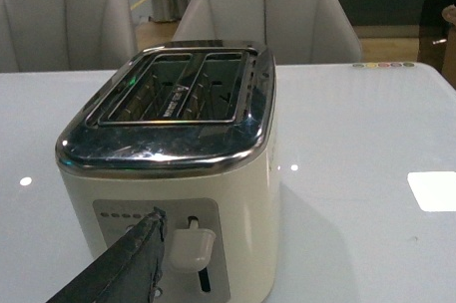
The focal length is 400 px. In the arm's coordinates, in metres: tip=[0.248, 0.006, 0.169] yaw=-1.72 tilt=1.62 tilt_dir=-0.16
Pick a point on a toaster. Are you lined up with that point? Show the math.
Toaster: at (174, 181)
Spot straight below the gripper: below the picture
Gap right in the picture ≈ -0.078 m
Gap up in the picture ≈ 0.131 m
Picture right, in the arm's axes = (cos(yaw), sin(yaw)) = (cos(-1.72), sin(-1.72)) = (-0.149, -0.989)
Picture up, in the arm's axes = (-sin(yaw), cos(yaw)) = (0.989, -0.149)
Move = gap right × picture right + gap up × picture up = -0.078 × (-0.149, -0.989) + 0.131 × (0.989, -0.149) = (0.141, 0.058) m
New position = tip + move = (0.248, 0.006) + (0.141, 0.058) = (0.389, 0.064) m
Length of the move = √(0.141² + 0.058²) = 0.152 m
Lined up (within 0.02 m)? 0.152 ≥ 0.02, so no
